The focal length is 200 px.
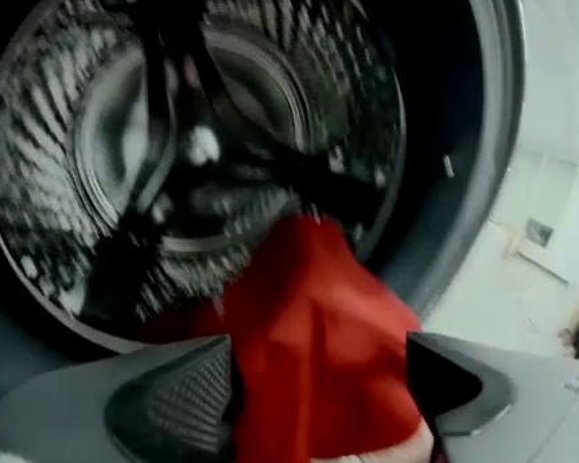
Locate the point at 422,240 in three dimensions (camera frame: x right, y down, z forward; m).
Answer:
(0.132, 0.008, 0.175)

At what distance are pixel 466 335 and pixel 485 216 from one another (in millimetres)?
1379

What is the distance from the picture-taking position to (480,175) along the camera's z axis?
126mm

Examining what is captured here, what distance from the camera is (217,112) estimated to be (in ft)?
1.379

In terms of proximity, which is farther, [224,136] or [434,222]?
[224,136]

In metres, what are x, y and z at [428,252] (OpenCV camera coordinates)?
(0.136, 0.020, 0.168)

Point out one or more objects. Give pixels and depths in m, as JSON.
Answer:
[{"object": "drum", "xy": [168, 100], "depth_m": 0.345}]

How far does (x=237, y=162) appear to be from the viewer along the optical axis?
48.9cm

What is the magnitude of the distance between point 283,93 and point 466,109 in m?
0.447

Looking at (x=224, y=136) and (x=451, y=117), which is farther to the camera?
(x=224, y=136)

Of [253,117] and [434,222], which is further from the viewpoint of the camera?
[253,117]

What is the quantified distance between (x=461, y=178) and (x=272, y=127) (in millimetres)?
448

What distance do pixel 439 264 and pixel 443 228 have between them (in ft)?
0.124

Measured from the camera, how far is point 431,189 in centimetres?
16.6

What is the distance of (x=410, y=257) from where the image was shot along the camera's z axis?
18.4cm

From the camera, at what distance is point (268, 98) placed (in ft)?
1.470

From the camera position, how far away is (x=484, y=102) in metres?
0.095

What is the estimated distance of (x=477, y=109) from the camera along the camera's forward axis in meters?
0.102
